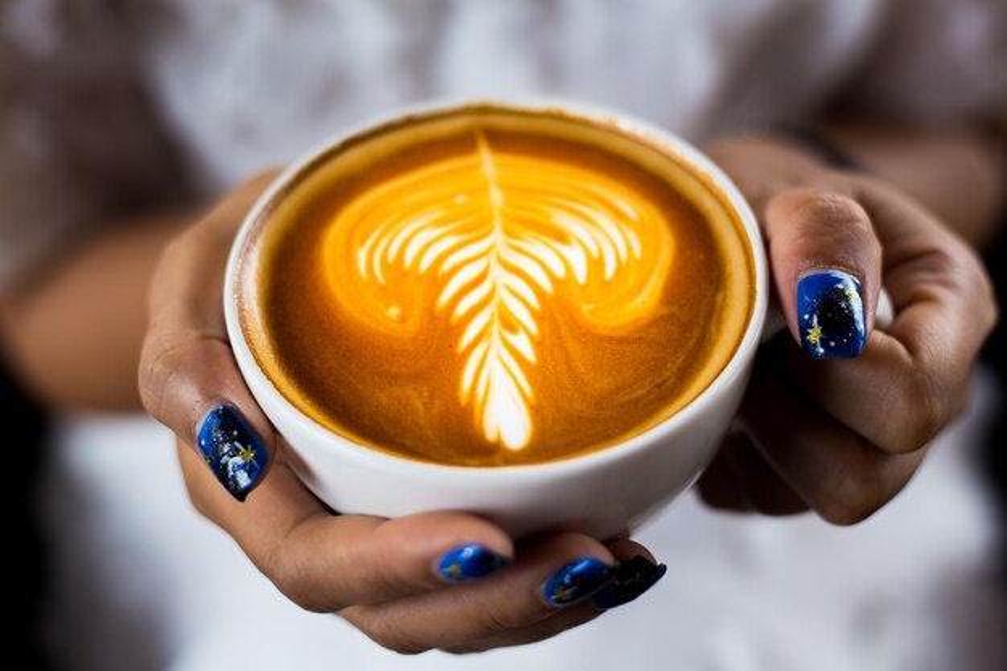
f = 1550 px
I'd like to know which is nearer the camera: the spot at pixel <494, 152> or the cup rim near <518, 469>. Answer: The cup rim near <518, 469>
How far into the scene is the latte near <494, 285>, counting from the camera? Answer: ~13.1 inches
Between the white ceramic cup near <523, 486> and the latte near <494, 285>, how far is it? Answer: ~2.4 inches
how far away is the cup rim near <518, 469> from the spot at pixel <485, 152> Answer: ~4.0 inches
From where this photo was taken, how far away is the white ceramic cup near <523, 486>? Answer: ~11.4 inches
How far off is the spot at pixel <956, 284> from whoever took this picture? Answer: ~14.3 inches
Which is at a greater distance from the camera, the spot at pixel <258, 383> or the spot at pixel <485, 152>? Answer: The spot at pixel <485, 152>
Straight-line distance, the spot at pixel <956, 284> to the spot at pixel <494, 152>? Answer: ~4.4 inches
